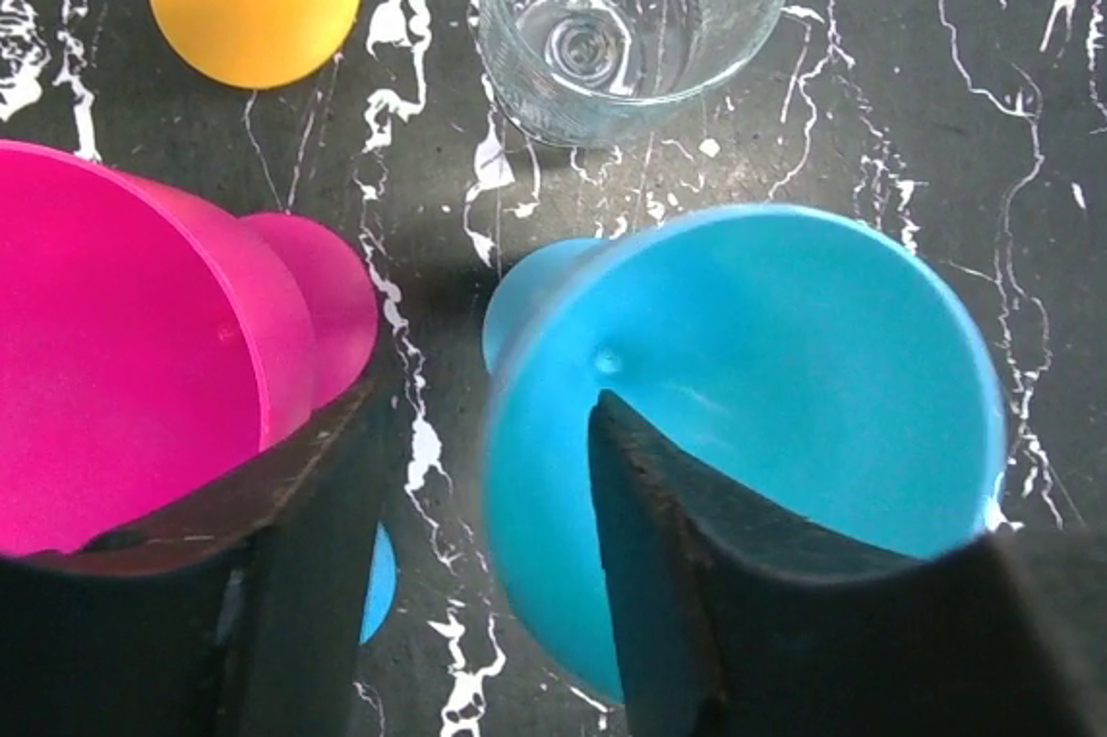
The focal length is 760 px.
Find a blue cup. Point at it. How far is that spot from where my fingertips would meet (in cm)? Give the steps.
Where the fingertips would meet: at (486, 403), depth: about 14.9 cm
Blue cup: at (782, 339), depth: about 14.0 cm
Ahead = object depth - fingertip depth = 14.0 - 14.9 = -0.9 cm
Right of the fingertips: about 5.5 cm
Down from the fingertips: about -1.3 cm
Distance = sqrt(ahead^2 + right^2 + down^2) = sqrt((-0.9)^2 + 5.5^2 + (-1.3)^2) = 5.7 cm
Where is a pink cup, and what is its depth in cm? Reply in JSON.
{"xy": [111, 339], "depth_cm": 18.7}
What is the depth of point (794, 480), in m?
0.145
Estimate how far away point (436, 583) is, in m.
0.289
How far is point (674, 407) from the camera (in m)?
0.158
